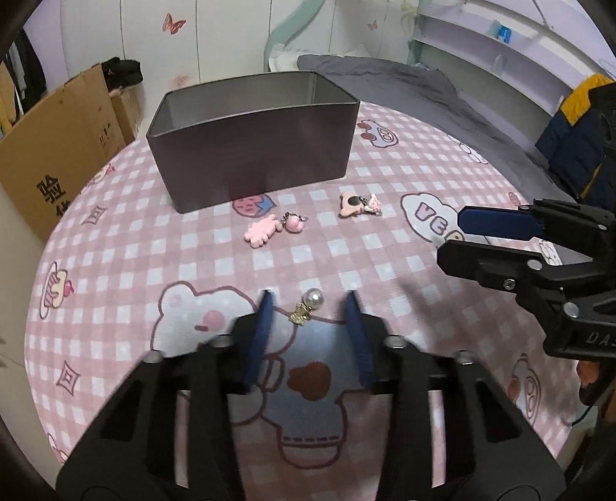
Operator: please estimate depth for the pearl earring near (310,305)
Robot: ~12.6 cm
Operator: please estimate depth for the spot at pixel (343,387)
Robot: ~10.0 cm
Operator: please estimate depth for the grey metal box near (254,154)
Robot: ~14.6 cm
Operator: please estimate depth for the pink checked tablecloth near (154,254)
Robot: ~13.6 cm
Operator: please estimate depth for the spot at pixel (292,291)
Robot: ~13.1 cm
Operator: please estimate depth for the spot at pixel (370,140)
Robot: ~23.7 cm
